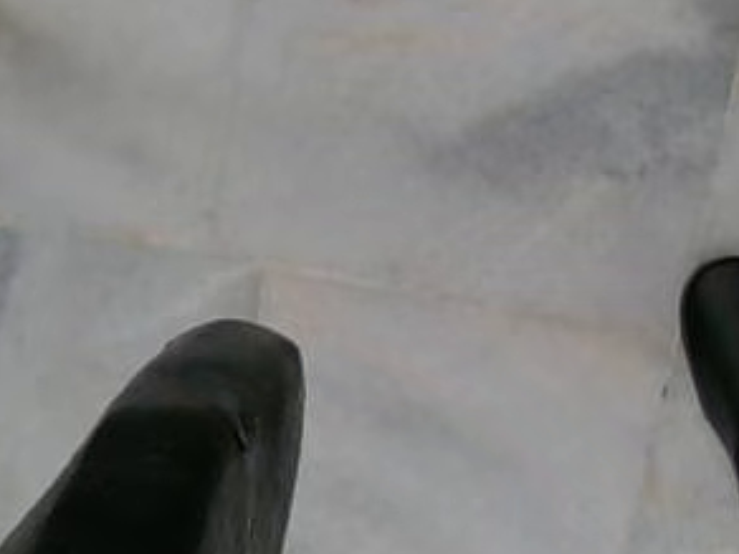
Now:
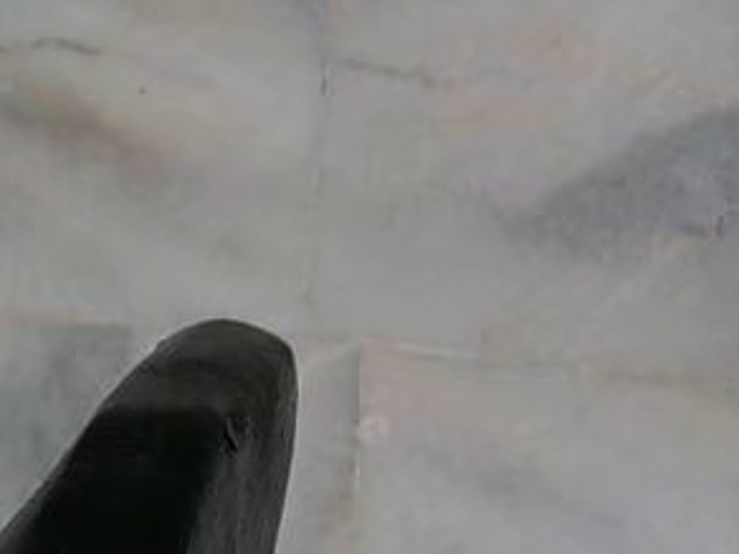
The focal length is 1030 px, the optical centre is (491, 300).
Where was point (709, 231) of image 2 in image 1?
[631, 175]
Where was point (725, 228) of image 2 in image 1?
[647, 173]
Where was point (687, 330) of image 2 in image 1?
[600, 274]
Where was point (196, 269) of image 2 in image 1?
[92, 175]
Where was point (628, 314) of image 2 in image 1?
[543, 254]
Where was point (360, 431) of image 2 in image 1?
hidden
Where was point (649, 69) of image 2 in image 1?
[583, 3]
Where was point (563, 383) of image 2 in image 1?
[470, 320]
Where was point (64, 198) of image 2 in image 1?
out of view
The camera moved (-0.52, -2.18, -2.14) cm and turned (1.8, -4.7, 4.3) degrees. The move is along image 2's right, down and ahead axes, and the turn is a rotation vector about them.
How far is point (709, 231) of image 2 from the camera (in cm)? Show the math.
Match in image 1: (631, 175)
Lens distortion: small
Without the rotation = (631, 175) rotated by (-1.8, 4.7, -4.3) degrees = (709, 193)
Parallax in y = 193 - 231 = -38 px
Pixels from centre = 193 - 300 = -107 px
Depth = (focal length × move down - pixels from centre × move ahead) / parallax = (1030 × (-2.18) - (-107) × (-2.14)) / (-38) = (-2245.4 - 228.98) / (-38) = -2474.38 / (-38) = 65.1 cm
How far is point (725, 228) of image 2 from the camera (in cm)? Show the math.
Match in image 1: (647, 173)
Lens distortion: small
Without the rotation = (647, 173) rotated by (-1.8, 4.7, -4.3) degrees = (725, 189)
Parallax in y = 189 - 228 = -39 px
Pixels from centre = 189 - 300 = -111 px
Depth = (focal length × move down - pixels from centre × move ahead) / parallax = (1030 × (-2.18) - (-111) × (-2.14)) / (-39) = (-2245.4 - 237.54) / (-39) = -2482.94 / (-39) = 63.7 cm
